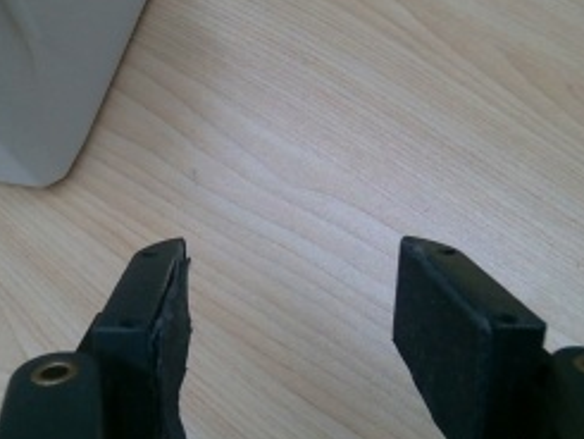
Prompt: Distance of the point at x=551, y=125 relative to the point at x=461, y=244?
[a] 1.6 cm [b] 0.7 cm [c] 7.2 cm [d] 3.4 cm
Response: [c]

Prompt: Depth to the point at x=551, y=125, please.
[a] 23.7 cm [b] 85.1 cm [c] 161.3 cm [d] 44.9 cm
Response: [a]

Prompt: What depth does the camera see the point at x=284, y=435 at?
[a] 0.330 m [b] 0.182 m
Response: [b]

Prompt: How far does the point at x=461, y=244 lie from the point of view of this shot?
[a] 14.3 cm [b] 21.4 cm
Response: [b]

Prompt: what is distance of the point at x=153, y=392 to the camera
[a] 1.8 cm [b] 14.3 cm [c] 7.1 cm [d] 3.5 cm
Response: [c]

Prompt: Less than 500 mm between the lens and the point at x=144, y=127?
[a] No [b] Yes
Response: [b]

